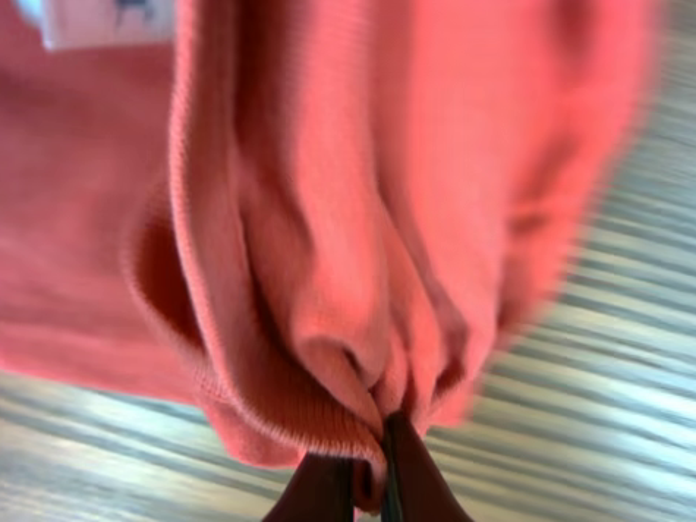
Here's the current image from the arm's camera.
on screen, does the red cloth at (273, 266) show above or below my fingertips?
Above.
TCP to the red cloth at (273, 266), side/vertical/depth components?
26mm to the left, 18mm up, 38mm forward.
